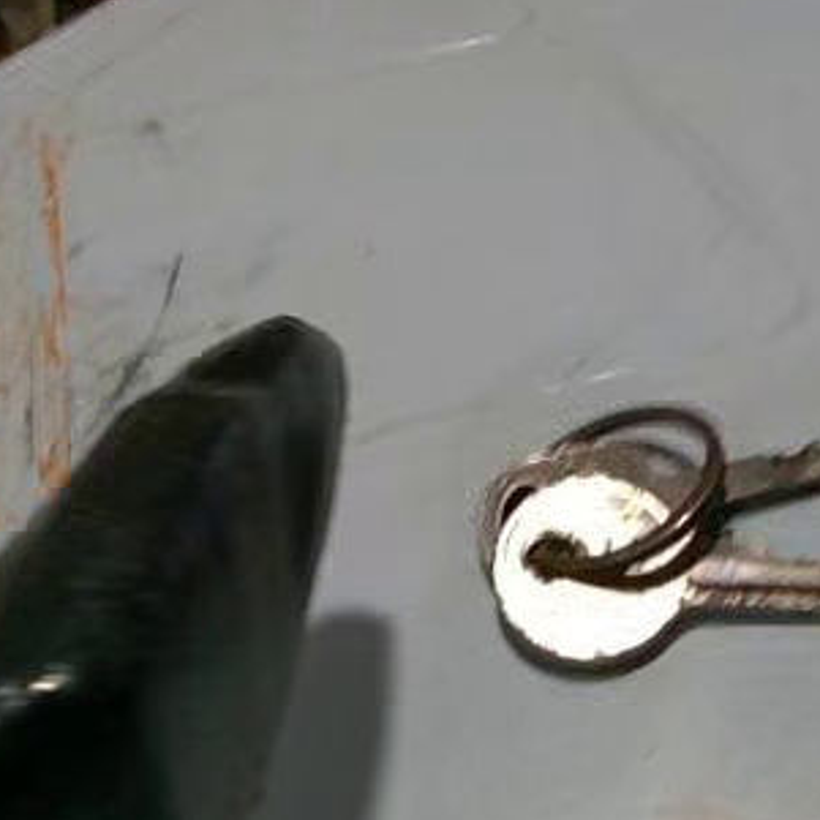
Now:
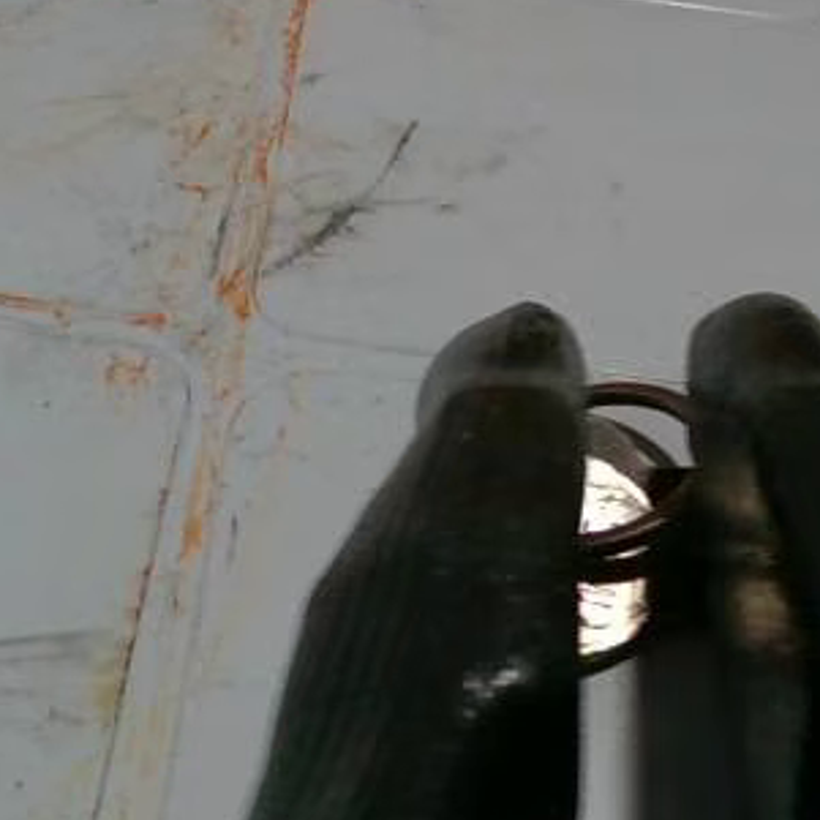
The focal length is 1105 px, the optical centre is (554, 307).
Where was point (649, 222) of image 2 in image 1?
[404, 273]
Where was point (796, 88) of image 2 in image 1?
[513, 101]
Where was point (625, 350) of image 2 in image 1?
[402, 396]
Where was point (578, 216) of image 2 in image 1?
[341, 290]
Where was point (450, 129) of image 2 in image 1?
[212, 251]
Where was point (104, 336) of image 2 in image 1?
out of view
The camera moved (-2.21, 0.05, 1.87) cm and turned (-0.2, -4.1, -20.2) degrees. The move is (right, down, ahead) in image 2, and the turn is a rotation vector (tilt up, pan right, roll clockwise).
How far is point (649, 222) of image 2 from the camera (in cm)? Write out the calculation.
Same point in image 1: (404, 273)
Lens distortion: small
Corrected for the turn = (404, 273) rotated by (0.2, 4.1, 20.2) degrees = (504, 234)
Disparity in x = 504 − 649 = -145 px
Pixels from centre = 504 − 554 = -50 px
Depth = (focal length × move right − pixels from centre × move ahead) ÷ disparity = (1105 × (-2.21) − (-50) × 1.87) ÷ (-145) = (-2442.05 − (-93.5)) ÷ (-145) = -2348.55 ÷ (-145) = 16.2 cm
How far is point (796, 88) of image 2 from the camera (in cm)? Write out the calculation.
Same point in image 1: (513, 101)
Lens distortion: small
Corrected for the turn = (513, 101) rotated by (0.2, 4.1, 20.2) degrees = (665, 109)
Disparity in x = 665 − 796 = -131 px
Pixels from centre = 665 − 554 = 111 px
Depth = (focal length × move right − pixels from centre × move ahead) ÷ disparity = (1105 × (-2.21) − 111 × 1.87) ÷ (-131) = (-2442.05 − 207.57) ÷ (-131) = -2649.62 ÷ (-131) = 20.2 cm
